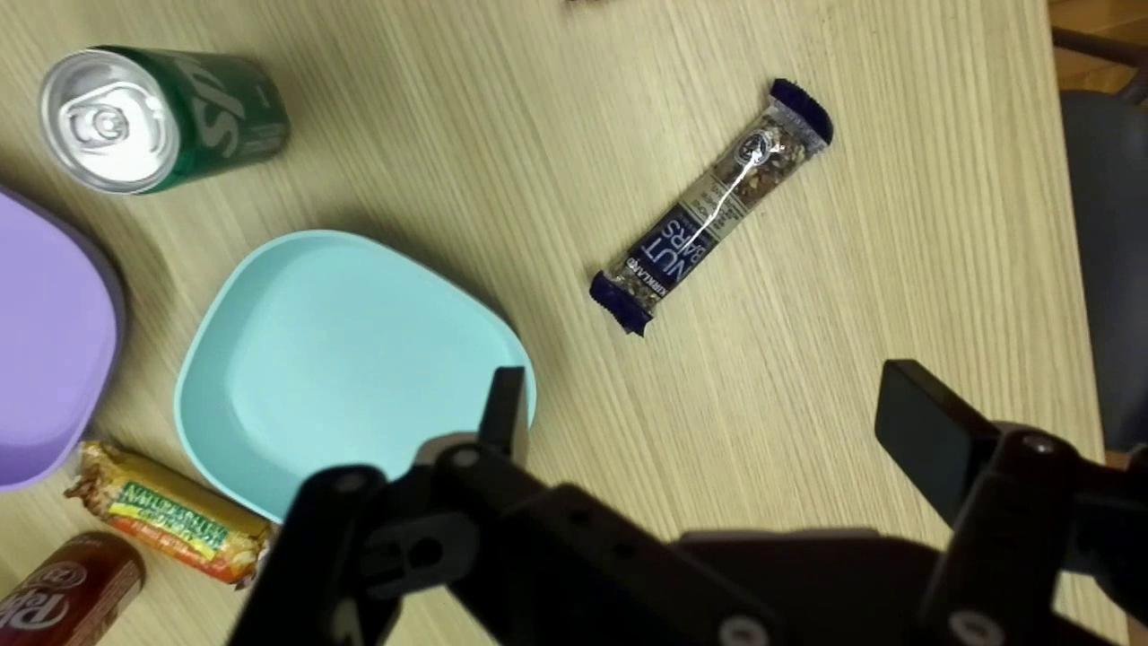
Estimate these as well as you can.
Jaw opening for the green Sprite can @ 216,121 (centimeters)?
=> 5.6cm
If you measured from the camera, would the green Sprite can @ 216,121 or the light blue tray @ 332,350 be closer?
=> The green Sprite can
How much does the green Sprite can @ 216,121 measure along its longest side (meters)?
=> 0.108m
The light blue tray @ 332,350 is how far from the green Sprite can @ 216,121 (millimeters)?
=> 155mm
